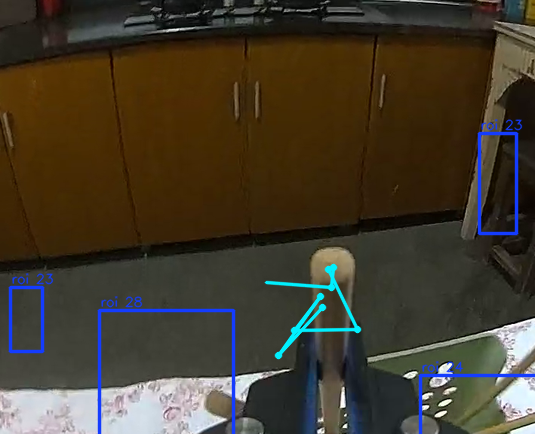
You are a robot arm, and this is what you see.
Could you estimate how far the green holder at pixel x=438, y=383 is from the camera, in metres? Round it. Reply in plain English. The image puts the green holder at pixel x=438, y=383 at a depth of 0.3 meters.
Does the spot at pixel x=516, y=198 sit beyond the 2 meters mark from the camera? nope
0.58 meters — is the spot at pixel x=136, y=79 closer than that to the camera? nope
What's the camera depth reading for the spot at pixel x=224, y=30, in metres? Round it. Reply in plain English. The camera sees the spot at pixel x=224, y=30 at a depth of 1.2 meters.
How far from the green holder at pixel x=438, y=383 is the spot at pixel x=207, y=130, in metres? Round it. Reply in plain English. The straight-line distance between the spot at pixel x=207, y=130 and the green holder at pixel x=438, y=383 is 1.2 meters.
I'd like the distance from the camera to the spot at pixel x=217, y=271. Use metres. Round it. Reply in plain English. Measured from the camera, the spot at pixel x=217, y=271 is 1.5 meters away.
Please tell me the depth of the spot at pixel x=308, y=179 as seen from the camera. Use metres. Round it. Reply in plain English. The distance from the camera to the spot at pixel x=308, y=179 is 1.5 meters.
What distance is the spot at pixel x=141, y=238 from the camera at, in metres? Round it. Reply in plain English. The distance between the lens and the spot at pixel x=141, y=238 is 1.5 meters.
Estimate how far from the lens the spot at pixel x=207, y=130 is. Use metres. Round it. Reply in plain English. Relative to the camera, the spot at pixel x=207, y=130 sits at a depth of 1.3 meters.
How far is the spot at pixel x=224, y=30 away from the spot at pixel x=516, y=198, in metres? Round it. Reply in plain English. As the crow flies, the spot at pixel x=224, y=30 to the spot at pixel x=516, y=198 is 1.1 meters.
